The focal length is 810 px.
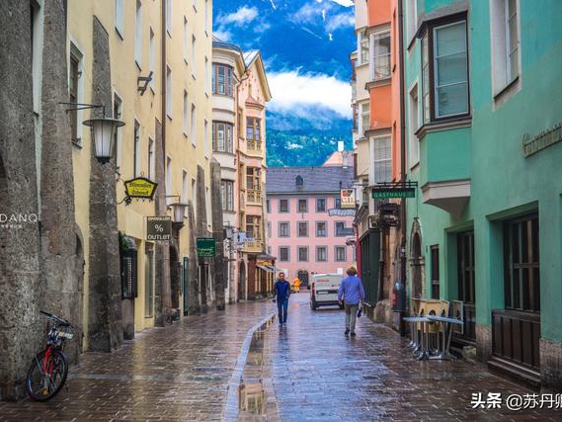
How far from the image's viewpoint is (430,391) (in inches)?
436

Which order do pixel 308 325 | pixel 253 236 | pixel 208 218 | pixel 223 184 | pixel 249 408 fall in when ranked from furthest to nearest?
pixel 253 236, pixel 223 184, pixel 208 218, pixel 308 325, pixel 249 408

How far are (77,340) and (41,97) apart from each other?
4.31 m

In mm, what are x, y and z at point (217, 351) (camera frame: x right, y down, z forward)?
(-1346, 2985, 17293)

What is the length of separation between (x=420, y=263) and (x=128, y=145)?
8.37m

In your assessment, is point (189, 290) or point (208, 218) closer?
point (189, 290)

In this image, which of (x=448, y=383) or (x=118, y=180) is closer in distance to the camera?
(x=448, y=383)

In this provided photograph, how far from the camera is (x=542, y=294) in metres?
11.0

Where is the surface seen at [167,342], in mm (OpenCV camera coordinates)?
(-2732, 3159, 19520)

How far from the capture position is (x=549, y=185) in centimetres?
1060

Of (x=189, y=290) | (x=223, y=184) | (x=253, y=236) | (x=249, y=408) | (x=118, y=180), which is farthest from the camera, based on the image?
(x=253, y=236)

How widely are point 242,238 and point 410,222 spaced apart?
28467 mm

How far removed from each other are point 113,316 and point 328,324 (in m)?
11.8

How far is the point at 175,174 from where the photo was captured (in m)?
30.7

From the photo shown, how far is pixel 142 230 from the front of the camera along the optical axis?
933 inches

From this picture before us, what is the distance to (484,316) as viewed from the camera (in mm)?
14122

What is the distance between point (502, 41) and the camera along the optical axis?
13.1 metres

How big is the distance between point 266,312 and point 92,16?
22806 millimetres

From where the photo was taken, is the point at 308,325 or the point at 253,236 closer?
the point at 308,325

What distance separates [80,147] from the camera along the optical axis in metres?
16.7

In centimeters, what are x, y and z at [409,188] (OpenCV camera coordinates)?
(293, -52, 1860)

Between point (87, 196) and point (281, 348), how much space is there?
5.41 m

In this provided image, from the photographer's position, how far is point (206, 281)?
38635mm
